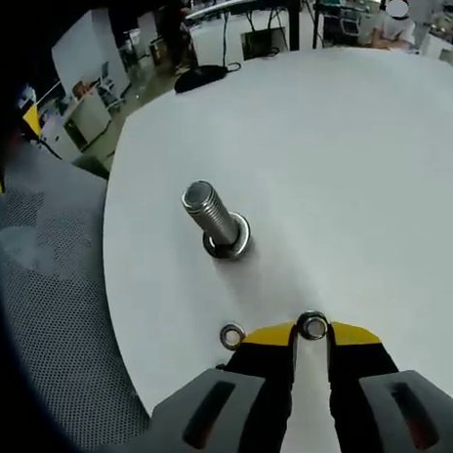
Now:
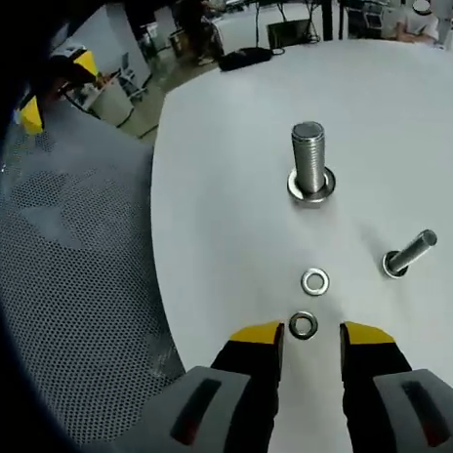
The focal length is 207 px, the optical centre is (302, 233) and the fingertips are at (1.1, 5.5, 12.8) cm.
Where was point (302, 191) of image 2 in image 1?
[215, 244]
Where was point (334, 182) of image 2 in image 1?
[251, 231]
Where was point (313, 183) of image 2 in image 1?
[223, 237]
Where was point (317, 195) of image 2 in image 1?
[231, 248]
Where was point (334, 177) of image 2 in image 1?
[248, 226]
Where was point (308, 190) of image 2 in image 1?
[221, 243]
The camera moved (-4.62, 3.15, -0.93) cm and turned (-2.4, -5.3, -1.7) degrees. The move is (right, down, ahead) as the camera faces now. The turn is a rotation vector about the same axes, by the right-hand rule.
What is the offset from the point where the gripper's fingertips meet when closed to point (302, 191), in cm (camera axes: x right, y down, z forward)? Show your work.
Same point in image 1: (215, 244)
Lens distortion: small
Corrected for the turn = (215, 244) rotated by (2.4, 5.3, 1.7) degrees = (237, 233)
Shift in x = 237 − 302 = -65 px
Pixels from centre = 237 − 302 = -65 px
Depth = (focal length × move right − pixels from centre × move ahead) / shift = (207 × (-4.62) − (-65) × (-0.93)) / (-65) = (-956.34 − 60.45) / (-65) = -1016.79 / (-65) = 15.6 cm
Right of the camera = (x − centre x) × depth / focal length = (302 − 302) × 15.6 / 207 = 0.0 cm
Down from the camera = (y − centre y) × depth / focal length = (191 − 233) × 15.6 / 207 = -3.2 cm
From the fingertips = (right, down, depth) − fingertips = (0.0, -3.2, 15.6) − (1.1, 5.5, 12.8) = (-1.1, -8.7, 2.8) cm
Is that point where the fingertips would close? no
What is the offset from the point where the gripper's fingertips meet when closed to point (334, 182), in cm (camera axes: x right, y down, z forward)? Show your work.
Same point in image 1: (251, 231)
Lens distortion: small
Corrected for the turn = (251, 231) rotated by (2.4, 5.3, 1.7) degrees = (271, 221)
Shift in x = 271 − 334 = -63 px
Pixels from centre = 271 − 302 = -31 px
Depth = (focal length × move right − pixels from centre × move ahead) / shift = (207 × (-4.62) − (-31) × (-0.93)) / (-63) = (-956.34 − 28.83) / (-63) = -985.17 / (-63) = 15.6 cm
Right of the camera ≈ 2.5 cm
Down from the camera ≈ -4.0 cm
From the fingertips = (right, down, depth) − fingertips = (2.5, -4.0, 15.6) − (1.1, 5.5, 12.8) = (1.4, -9.5, 2.8) cm
Is that point where the fingertips would close? no
